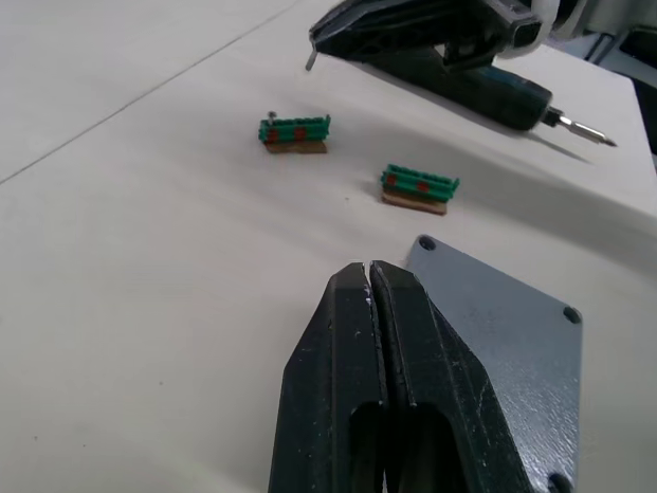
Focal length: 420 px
Comparing pixel 524,446 with pixel 535,329, the object at greater depth is pixel 535,329.
Looking through the camera, the electric screwdriver at 496,78 is about 13.7 inches away.
Of pixel 243,116 and the lid at 507,344, the camera is farther from pixel 243,116.
For pixel 408,277 versus pixel 479,133, closer to the camera is pixel 408,277.
